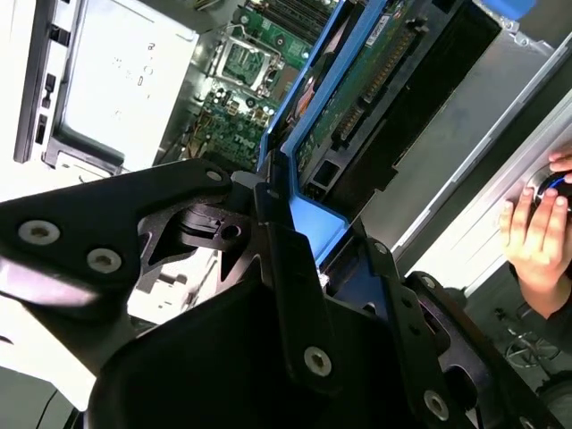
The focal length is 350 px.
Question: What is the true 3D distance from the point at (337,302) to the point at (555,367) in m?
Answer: 2.063 meters

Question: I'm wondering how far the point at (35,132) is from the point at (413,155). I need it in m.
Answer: 0.380 meters

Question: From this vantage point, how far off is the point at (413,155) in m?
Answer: 0.422 meters

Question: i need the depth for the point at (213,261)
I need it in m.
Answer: 0.532 meters

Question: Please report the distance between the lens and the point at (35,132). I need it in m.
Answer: 0.277 meters

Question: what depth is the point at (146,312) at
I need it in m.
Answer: 0.613 meters

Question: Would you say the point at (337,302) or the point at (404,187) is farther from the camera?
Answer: the point at (404,187)

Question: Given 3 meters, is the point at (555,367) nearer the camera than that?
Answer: yep

